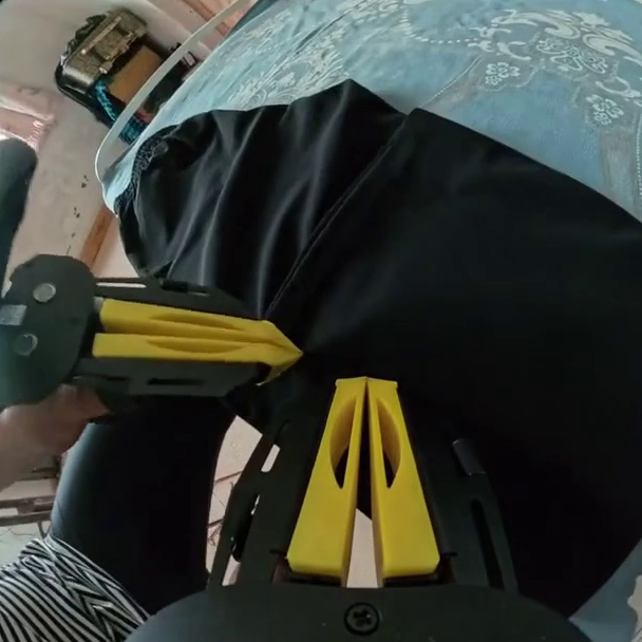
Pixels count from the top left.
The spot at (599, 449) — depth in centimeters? 12.6 cm
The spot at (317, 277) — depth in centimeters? 27.1 cm
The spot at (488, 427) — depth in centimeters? 17.2 cm
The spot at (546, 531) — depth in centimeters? 12.7 cm
